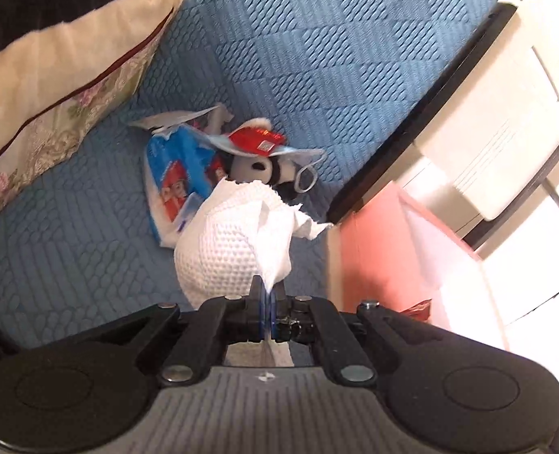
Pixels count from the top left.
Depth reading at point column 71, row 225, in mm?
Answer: 236 millimeters
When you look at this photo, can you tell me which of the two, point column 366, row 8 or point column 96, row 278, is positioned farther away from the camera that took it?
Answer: point column 366, row 8
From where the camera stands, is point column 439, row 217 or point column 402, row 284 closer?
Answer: point column 402, row 284
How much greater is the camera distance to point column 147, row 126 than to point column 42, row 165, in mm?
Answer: 118 millimeters
